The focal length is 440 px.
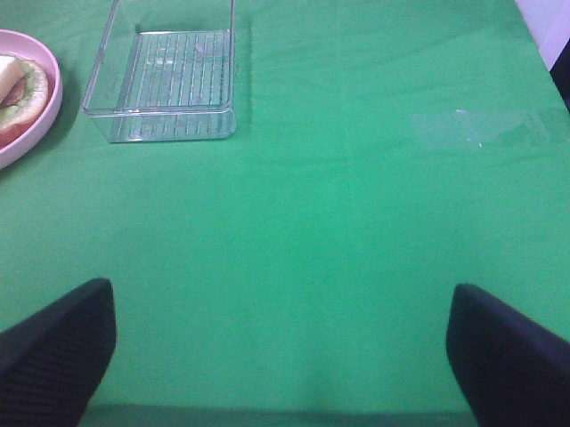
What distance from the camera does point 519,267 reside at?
1.159ft

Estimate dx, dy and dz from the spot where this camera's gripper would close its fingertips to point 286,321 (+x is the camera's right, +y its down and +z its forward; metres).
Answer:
(0.001, 0.061, 0.212)

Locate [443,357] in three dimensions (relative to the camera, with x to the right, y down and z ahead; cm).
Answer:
(11.1, 11.3, 31.7)

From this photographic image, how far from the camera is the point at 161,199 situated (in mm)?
396

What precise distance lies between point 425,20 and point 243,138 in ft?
0.911

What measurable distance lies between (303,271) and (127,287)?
0.453ft

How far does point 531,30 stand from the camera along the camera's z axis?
522 millimetres

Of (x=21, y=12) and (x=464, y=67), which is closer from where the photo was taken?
(x=464, y=67)

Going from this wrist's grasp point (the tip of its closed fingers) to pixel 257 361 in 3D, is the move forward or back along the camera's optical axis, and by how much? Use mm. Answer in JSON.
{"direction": "forward", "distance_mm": 197}

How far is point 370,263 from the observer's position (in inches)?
14.04

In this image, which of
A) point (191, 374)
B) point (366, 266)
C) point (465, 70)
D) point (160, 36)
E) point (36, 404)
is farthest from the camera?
point (160, 36)

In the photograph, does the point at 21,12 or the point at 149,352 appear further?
the point at 21,12

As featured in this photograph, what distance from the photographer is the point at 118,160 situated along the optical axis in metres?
0.422

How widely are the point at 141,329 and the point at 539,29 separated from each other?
523mm

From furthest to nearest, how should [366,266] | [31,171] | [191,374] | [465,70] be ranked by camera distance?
[465,70] → [31,171] → [366,266] → [191,374]

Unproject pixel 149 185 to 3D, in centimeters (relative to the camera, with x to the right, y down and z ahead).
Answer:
(-12.3, -1.1, 40.5)

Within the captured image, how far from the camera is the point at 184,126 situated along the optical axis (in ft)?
1.424

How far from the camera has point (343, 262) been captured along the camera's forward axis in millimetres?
358

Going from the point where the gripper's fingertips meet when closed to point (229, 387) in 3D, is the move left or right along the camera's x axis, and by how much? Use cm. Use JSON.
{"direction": "left", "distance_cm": 3.9}

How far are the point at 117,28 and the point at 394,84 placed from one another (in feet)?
1.015

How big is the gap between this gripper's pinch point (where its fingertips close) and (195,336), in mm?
229

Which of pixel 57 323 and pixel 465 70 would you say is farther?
pixel 465 70

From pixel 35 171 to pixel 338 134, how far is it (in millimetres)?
286

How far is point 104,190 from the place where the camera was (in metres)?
0.402

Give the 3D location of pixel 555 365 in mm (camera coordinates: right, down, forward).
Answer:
(48, 30, 81)

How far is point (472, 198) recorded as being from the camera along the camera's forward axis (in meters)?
0.390

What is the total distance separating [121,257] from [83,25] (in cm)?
32.9
